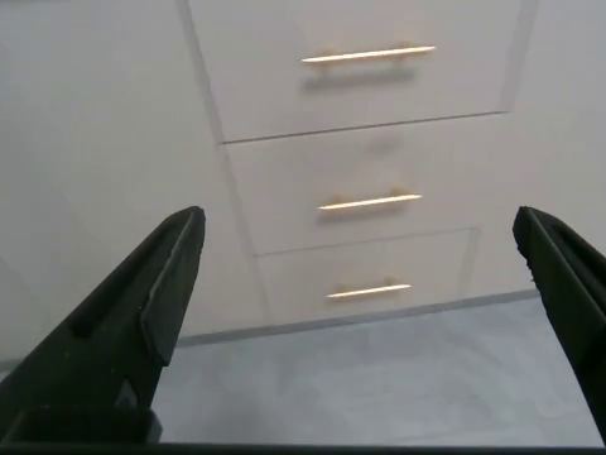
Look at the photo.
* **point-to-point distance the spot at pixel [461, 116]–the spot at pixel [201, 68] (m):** 0.372
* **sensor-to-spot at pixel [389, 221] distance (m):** 0.737
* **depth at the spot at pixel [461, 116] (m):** 0.602
